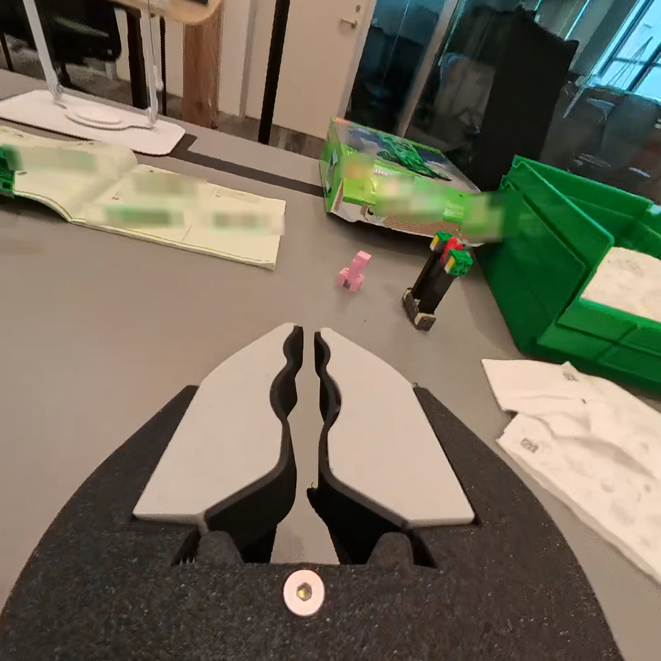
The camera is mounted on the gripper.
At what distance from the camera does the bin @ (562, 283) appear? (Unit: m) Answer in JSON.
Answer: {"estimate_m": 0.34}
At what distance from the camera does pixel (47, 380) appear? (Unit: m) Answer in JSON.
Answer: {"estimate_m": 0.20}
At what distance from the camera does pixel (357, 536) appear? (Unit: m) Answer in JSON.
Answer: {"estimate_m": 0.07}
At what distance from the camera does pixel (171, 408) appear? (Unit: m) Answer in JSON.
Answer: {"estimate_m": 0.08}
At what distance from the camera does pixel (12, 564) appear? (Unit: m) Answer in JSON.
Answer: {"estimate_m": 0.13}
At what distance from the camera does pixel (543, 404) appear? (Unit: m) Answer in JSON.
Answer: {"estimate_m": 0.30}
